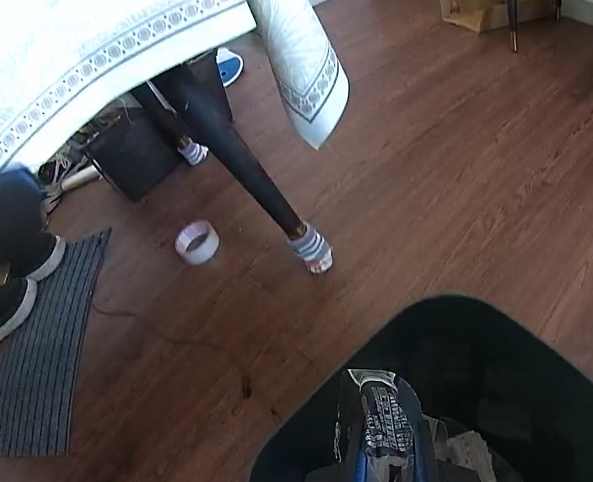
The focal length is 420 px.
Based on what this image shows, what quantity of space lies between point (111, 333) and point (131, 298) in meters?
0.085

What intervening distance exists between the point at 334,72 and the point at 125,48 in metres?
0.196

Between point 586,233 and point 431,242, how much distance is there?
0.900ft

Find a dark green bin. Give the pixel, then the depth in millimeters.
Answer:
(579,411), 224 millimeters

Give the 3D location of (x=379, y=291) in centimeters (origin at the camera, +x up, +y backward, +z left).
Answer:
(-7.8, -63.3, -12.9)

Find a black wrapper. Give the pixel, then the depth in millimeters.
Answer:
(382, 420), 108 millimeters

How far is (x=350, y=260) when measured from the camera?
68.9 cm

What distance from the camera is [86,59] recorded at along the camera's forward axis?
0.944ft

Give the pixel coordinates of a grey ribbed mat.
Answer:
[42, 355]

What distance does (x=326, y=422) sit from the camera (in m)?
0.278

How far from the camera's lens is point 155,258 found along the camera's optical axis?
87.1 cm

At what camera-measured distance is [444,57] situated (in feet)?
3.520

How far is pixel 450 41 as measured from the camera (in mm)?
1140

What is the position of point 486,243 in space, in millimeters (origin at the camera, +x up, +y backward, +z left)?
(3, -626, -307)

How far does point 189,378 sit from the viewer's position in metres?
0.648

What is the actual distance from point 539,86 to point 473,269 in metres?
0.623

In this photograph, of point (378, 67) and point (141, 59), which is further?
point (378, 67)

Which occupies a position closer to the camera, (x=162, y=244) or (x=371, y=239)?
(x=371, y=239)

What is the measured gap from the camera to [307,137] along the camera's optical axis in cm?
42.5

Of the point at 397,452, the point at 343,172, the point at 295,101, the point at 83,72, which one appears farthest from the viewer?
the point at 343,172

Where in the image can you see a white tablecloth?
(52, 39)
